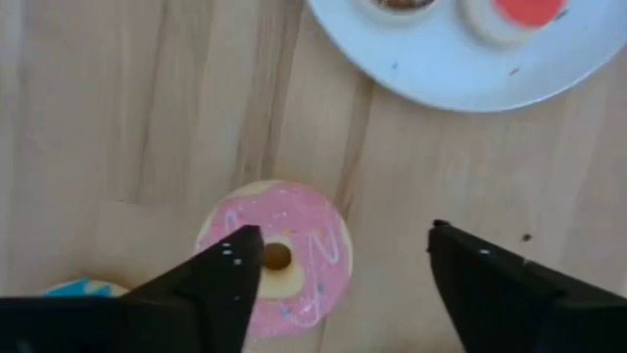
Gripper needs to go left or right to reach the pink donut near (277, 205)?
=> Left.
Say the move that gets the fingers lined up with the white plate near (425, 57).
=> Right: 4.6 centimetres / up: 5.7 centimetres.
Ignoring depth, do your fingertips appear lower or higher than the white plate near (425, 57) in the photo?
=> Lower.
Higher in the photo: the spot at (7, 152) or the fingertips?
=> The spot at (7, 152).
